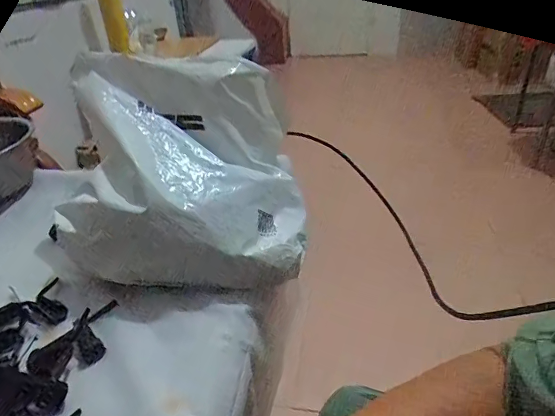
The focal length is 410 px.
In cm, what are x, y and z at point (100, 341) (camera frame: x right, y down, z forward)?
(-17.4, 13.2, 40.6)

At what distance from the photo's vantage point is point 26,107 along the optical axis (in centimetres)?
133.3

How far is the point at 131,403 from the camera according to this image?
0.356m

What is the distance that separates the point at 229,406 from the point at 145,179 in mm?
240

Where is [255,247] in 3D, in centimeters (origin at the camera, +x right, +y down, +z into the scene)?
(-2.4, 4.4, 46.0)

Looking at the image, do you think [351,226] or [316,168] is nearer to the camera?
[316,168]

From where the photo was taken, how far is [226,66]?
559 millimetres

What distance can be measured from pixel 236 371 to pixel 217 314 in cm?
6.1

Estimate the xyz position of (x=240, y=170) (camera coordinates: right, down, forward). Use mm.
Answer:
(-45, -46, 505)

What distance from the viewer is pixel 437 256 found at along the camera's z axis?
62.9 centimetres

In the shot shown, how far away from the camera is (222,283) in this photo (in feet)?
1.506

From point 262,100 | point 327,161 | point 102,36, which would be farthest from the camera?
point 102,36

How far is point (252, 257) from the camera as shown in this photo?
0.449 m

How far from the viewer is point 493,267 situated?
25.02 inches

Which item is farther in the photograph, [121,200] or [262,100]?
[262,100]

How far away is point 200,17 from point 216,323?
2.554m

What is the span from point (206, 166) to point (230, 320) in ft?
0.582

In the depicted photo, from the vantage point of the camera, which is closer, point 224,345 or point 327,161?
point 224,345

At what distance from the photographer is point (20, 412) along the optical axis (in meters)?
0.337

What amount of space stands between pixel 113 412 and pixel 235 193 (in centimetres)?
24.4

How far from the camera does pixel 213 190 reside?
461 millimetres

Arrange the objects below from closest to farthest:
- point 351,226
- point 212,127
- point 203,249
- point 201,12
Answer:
point 203,249 → point 212,127 → point 351,226 → point 201,12

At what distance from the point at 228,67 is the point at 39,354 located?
40.1 cm
